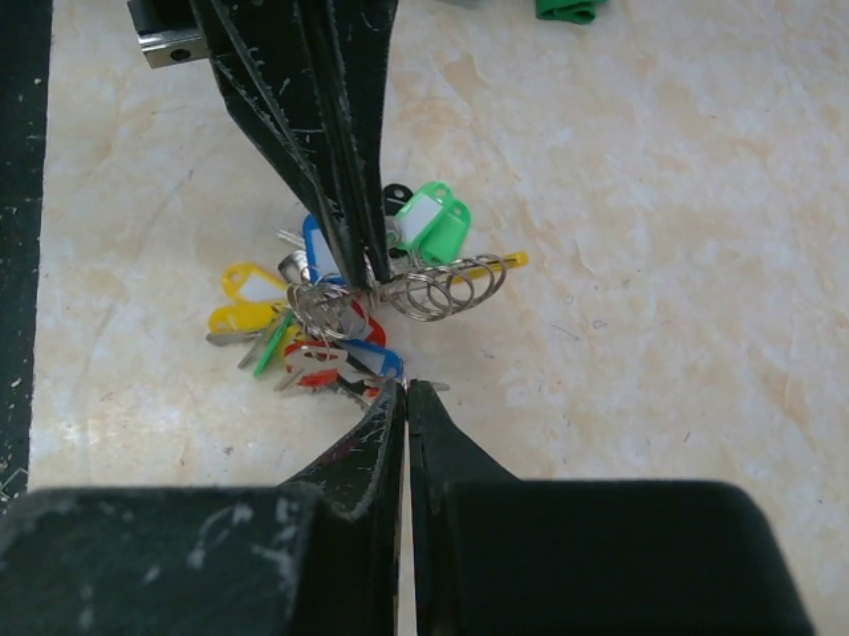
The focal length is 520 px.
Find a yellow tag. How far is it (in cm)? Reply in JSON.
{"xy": [246, 284], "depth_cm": 27.6}
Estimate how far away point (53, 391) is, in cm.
24.2
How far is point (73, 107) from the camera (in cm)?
27.6
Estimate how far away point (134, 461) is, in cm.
24.4
